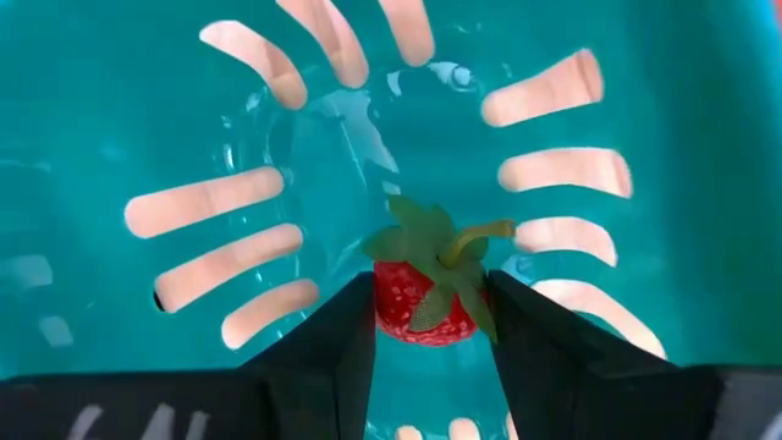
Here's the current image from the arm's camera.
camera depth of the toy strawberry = 98 mm.
